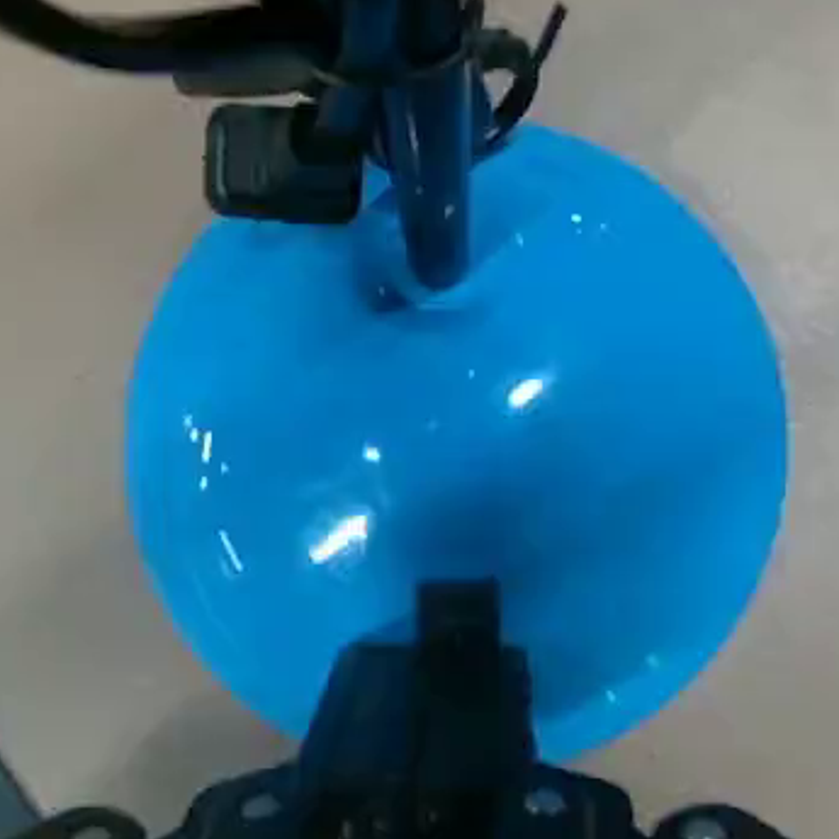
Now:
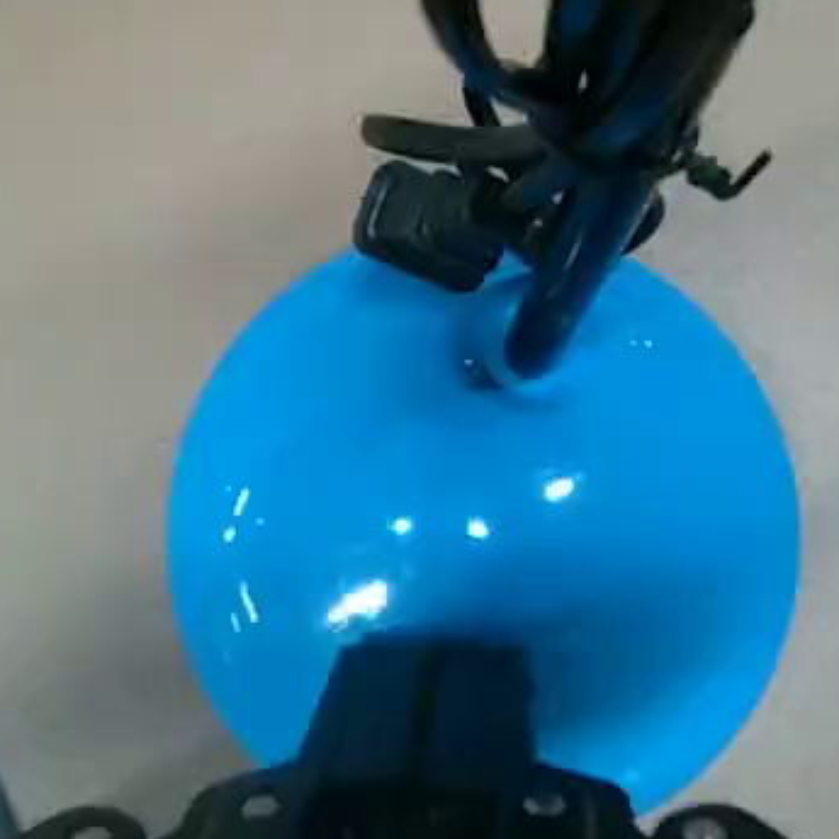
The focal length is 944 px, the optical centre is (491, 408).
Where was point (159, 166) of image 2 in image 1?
[24, 92]
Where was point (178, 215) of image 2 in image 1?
[54, 142]
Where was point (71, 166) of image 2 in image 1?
out of view
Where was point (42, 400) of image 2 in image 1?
out of view
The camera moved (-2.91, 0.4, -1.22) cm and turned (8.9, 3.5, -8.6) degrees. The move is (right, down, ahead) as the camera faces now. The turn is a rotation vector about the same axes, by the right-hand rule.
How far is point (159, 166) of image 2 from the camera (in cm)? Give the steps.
In image 1: (24, 92)
Lens distortion: small
Corrected for the turn = (24, 92) rotated by (-8.9, -3.5, 8.6) degrees = (15, 172)
Shift in x = 15 − 159 = -144 px
Pixels from centre = 15 − 491 = -476 px
Depth = (focal length × move right − pixels from centre × move ahead) ÷ shift = (944 × (-2.91) − (-476) × (-1.22)) ÷ (-144) = (-2747.04 − 580.72) ÷ (-144) = -3327.76 ÷ (-144) = 23.1 cm
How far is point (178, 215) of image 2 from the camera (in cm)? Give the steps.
In image 1: (54, 142)
Lens distortion: small
Corrected for the turn = (54, 142) rotated by (-8.9, -3.5, 8.6) degrees = (34, 224)
Shift in x = 34 − 178 = -144 px
Pixels from centre = 34 − 491 = -457 px
Depth = (focal length × move right − pixels from centre × move ahead) ÷ shift = (944 × (-2.91) − (-457) × (-1.22)) ÷ (-144) = (-2747.04 − 557.54) ÷ (-144) = -3304.58 ÷ (-144) = 22.9 cm
